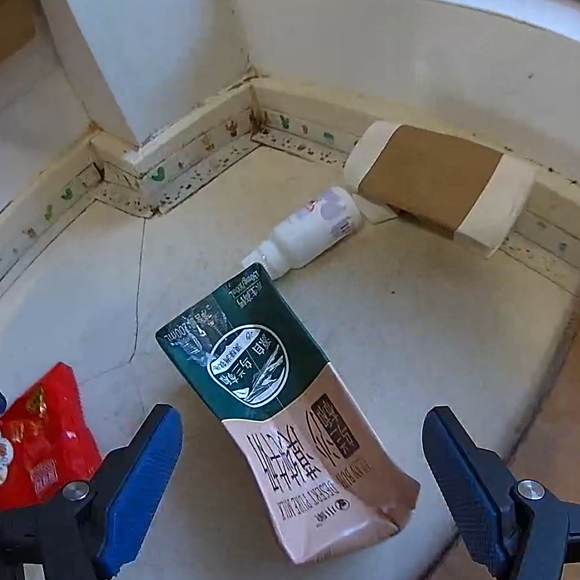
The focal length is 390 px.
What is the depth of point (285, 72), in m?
0.228
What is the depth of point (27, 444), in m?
0.154
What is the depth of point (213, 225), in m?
0.216
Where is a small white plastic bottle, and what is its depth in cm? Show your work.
Position in the image: (317, 230)
Endpoints: (287, 216), (315, 257)
Size in pixels = sqrt((315 - 287)^2 + (257 - 216)^2) = 50 px
True size ≈ 2.4 cm
Distance from the camera = focal length * true size / size in pixels = 390 * 2.4 / 50 = 18.7 cm
